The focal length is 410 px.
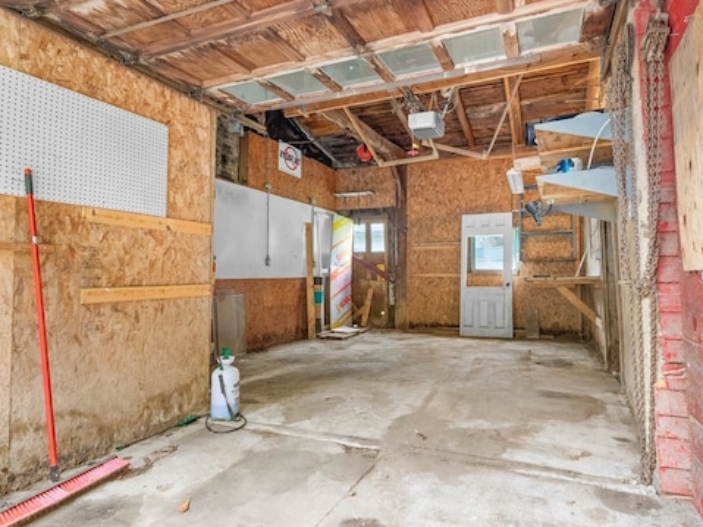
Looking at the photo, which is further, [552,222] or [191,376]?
[552,222]

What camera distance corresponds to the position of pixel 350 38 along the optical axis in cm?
230

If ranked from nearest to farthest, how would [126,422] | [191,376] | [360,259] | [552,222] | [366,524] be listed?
[366,524] → [126,422] → [191,376] → [552,222] → [360,259]

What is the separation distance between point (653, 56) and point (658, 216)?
0.72 meters

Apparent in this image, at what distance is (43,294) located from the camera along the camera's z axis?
84.8 inches

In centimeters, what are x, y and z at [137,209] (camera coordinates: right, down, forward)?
(-132, -34, 261)

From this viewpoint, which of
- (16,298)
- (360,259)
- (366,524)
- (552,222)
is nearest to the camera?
(366,524)

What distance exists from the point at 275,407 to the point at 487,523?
195cm

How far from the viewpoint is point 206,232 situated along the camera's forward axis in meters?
3.12

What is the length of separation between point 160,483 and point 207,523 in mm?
489

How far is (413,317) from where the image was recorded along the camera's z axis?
7448 millimetres

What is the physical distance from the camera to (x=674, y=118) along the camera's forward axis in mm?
1707

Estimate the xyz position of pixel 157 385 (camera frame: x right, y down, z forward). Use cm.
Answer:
(-125, 79, 276)

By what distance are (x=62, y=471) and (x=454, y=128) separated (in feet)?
20.2

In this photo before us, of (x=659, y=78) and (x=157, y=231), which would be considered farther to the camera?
(x=157, y=231)

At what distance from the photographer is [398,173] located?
758 cm

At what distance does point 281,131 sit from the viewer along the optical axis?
6.44 m

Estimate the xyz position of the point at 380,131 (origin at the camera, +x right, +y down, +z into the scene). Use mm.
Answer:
(490, -2140, 6562)

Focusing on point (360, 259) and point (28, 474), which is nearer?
point (28, 474)

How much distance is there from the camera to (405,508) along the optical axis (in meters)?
1.82

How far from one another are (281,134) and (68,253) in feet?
15.3

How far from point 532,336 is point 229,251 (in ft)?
15.5

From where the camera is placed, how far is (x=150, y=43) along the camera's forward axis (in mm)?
2409
